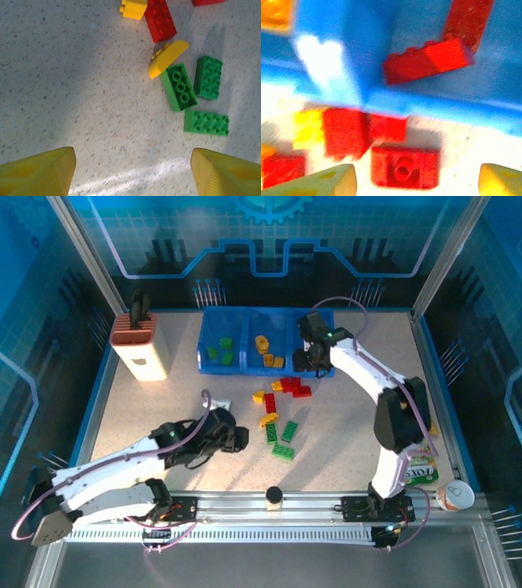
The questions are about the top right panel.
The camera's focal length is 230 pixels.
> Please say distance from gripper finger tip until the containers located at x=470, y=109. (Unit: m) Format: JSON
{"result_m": 0.073}
